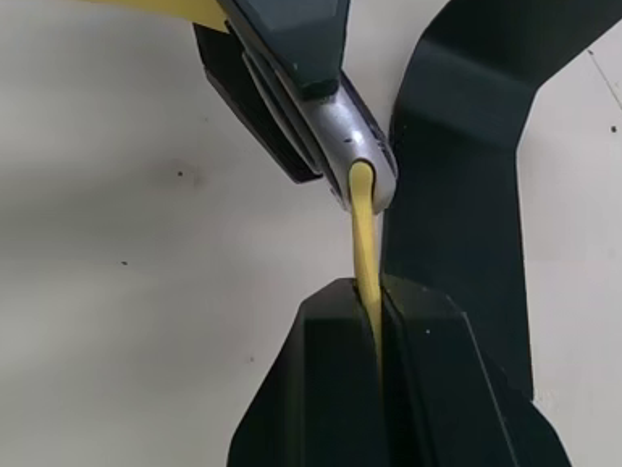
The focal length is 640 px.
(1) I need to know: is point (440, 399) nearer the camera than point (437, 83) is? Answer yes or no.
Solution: Yes
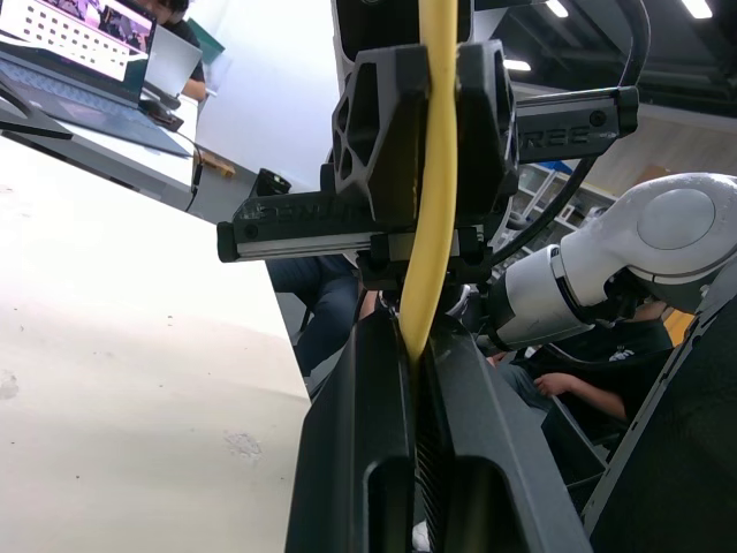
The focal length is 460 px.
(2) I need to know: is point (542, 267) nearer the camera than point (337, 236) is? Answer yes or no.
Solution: No
